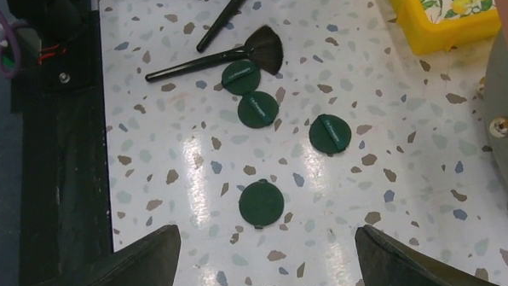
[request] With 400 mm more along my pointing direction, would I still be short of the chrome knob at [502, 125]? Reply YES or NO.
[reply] NO.
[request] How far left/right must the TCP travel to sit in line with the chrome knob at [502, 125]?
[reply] Right: 241 mm.
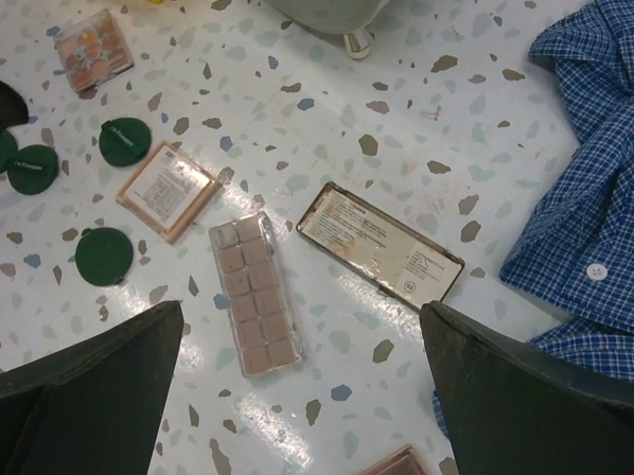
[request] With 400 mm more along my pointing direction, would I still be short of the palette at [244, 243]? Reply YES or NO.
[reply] NO.
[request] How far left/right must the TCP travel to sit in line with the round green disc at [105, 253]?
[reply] Left: 175 mm.
